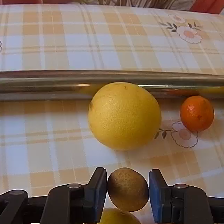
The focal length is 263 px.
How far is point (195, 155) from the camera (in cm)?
24.6
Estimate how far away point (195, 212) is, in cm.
8.2
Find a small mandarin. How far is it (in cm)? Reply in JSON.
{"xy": [196, 113], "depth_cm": 24.3}
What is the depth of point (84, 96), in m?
0.229
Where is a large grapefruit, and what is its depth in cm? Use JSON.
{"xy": [125, 115], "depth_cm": 19.2}
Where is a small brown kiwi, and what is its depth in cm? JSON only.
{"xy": [128, 190], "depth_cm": 13.7}
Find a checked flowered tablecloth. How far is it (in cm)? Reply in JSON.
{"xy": [47, 40], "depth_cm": 27.2}
